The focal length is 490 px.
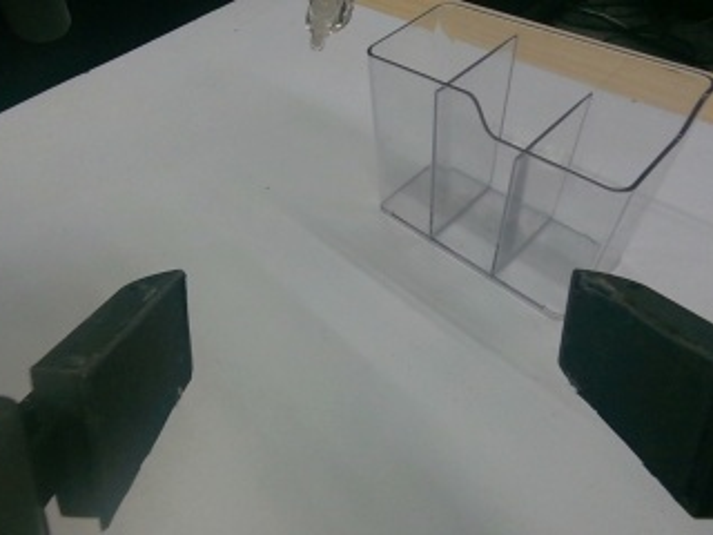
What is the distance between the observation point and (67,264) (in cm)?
29.3

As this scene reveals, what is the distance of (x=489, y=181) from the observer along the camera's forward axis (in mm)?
216

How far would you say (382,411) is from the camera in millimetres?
221

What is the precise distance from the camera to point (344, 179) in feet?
1.06

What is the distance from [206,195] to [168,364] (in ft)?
0.85

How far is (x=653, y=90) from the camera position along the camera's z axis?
0.20 m

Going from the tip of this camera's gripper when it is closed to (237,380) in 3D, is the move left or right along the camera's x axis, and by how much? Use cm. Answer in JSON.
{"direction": "left", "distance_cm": 6.2}

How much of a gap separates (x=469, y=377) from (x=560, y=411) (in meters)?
0.04

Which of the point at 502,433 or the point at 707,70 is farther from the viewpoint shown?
the point at 707,70

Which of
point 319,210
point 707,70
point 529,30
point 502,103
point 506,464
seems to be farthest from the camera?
point 707,70

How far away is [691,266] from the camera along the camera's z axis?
25.8 centimetres

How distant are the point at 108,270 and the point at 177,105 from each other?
176 mm

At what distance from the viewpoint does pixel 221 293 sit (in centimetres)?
27.1

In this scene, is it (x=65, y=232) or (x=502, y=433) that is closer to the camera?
(x=502, y=433)

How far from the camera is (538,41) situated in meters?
0.22

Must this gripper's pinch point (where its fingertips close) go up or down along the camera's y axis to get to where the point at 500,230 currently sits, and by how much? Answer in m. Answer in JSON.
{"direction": "up", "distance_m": 0.026}

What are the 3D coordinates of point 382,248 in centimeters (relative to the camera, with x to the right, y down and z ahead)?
(1.4, -1.1, 28.2)

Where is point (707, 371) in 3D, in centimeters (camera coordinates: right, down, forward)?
(4.8, 1.4, 6.8)

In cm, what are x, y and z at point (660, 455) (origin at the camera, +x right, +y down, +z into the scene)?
(4.7, 2.9, 7.6)

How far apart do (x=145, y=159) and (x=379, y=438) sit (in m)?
0.27

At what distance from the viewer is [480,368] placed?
0.756 ft

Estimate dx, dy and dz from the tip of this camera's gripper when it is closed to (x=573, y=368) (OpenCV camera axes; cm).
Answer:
(3.9, 1.1, -1.7)

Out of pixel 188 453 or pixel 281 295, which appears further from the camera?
pixel 281 295

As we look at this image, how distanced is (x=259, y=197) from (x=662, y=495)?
260mm

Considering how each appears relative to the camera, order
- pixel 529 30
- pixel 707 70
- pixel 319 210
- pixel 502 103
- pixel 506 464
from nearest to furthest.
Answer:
pixel 506 464
pixel 529 30
pixel 502 103
pixel 319 210
pixel 707 70

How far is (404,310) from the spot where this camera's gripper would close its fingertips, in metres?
0.14

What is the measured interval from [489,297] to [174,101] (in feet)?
1.02
